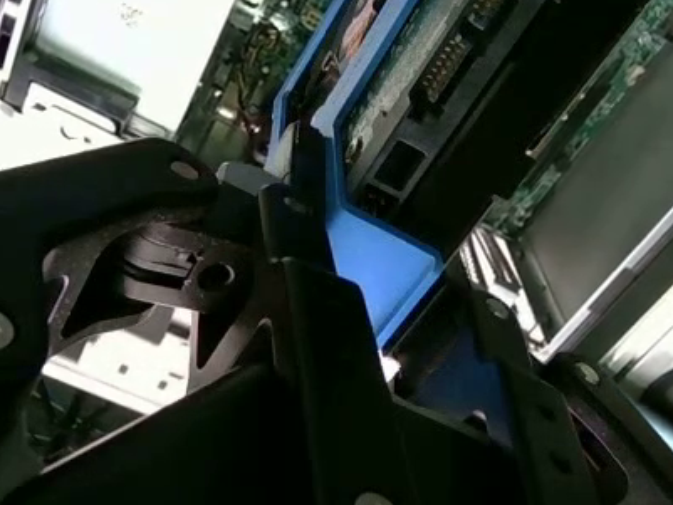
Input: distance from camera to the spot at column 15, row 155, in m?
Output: 0.33 metres
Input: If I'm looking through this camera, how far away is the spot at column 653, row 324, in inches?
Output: 23 inches
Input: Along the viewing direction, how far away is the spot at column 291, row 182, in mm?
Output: 134 millimetres
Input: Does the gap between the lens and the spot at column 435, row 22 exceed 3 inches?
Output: yes
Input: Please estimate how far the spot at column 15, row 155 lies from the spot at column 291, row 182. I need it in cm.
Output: 25 centimetres
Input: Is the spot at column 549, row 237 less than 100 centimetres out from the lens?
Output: yes
